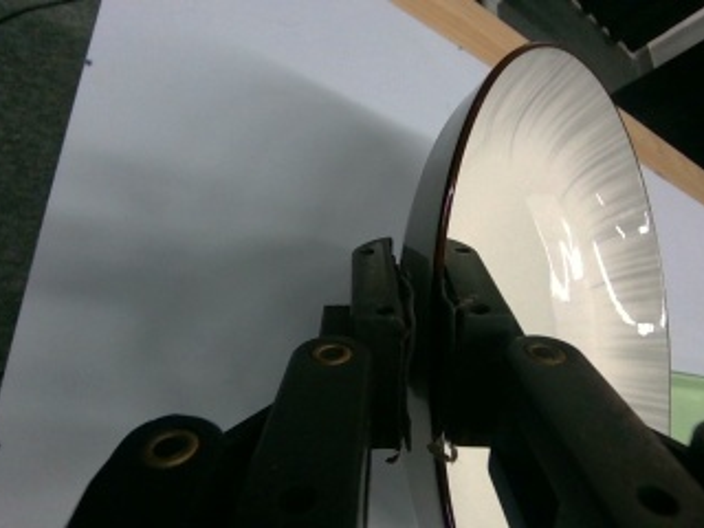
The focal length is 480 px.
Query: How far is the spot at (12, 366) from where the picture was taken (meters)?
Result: 0.129 m
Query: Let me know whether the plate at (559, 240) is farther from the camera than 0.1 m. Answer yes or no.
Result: yes
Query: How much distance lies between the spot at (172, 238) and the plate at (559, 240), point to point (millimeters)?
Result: 157 mm
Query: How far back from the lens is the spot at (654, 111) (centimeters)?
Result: 129.6 cm
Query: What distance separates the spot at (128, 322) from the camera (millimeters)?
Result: 148 mm
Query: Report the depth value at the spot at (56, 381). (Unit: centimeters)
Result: 13.3 cm
